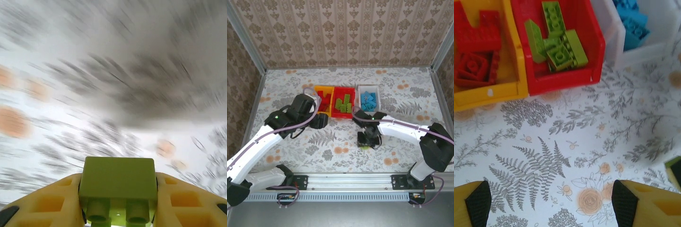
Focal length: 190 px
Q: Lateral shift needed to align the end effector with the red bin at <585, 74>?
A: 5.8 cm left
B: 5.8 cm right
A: B
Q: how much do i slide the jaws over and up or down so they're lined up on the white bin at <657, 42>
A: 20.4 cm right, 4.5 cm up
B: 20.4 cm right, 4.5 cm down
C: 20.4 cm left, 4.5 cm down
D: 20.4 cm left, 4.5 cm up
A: A
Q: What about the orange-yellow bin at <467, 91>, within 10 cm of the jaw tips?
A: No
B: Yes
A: A
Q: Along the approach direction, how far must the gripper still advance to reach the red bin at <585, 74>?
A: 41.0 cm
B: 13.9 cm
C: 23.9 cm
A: C
